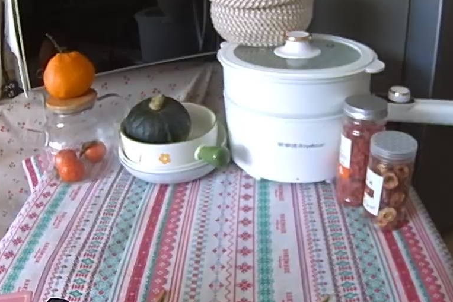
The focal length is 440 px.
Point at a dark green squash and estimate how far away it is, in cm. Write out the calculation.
Position in the image: (157, 120)
Edges: (123, 119), (190, 119)
Size in the image = 190 - 123 = 67 px
Physical size ≈ 10.4 cm
Depth = focal length × physical size / size in the image = 440 × 10.4 / 67 = 68.3 cm
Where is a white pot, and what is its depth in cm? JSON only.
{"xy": [296, 111], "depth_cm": 58.5}
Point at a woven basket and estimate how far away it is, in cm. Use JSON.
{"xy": [261, 1], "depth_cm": 60.6}
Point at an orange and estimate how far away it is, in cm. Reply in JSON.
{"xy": [68, 75], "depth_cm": 60.4}
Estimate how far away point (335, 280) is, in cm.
48.9
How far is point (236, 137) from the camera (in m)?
0.662
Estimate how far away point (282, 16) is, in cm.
63.0
